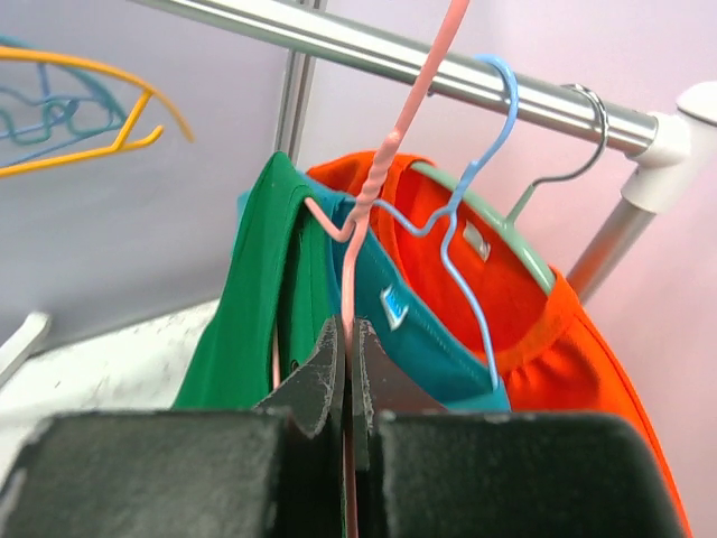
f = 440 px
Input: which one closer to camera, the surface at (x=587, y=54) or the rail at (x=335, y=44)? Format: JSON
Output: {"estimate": "rail at (x=335, y=44)"}
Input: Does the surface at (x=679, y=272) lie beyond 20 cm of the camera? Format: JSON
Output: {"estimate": true}
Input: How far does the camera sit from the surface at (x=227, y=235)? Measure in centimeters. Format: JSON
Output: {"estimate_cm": 78.4}
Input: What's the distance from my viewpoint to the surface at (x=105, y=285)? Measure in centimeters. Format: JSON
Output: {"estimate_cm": 68.6}
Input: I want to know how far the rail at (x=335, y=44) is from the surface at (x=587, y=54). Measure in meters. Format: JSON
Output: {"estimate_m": 0.284}
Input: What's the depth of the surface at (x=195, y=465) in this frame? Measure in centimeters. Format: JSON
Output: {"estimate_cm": 3.2}
